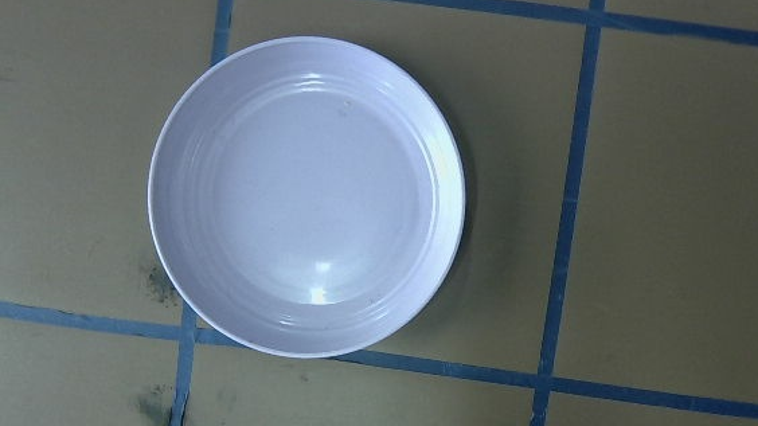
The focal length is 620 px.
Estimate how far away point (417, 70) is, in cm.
41.1
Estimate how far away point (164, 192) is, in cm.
39.9
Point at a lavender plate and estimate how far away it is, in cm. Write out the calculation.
Location: (305, 196)
Opposite edges: (307, 36), (307, 358)
Size in pixels = 358 - 36 = 322 px
True size ≈ 20.2 cm
Depth = focal length × true size / size in pixels = 620 × 20.2 / 322 = 38.9 cm
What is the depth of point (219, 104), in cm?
40.2
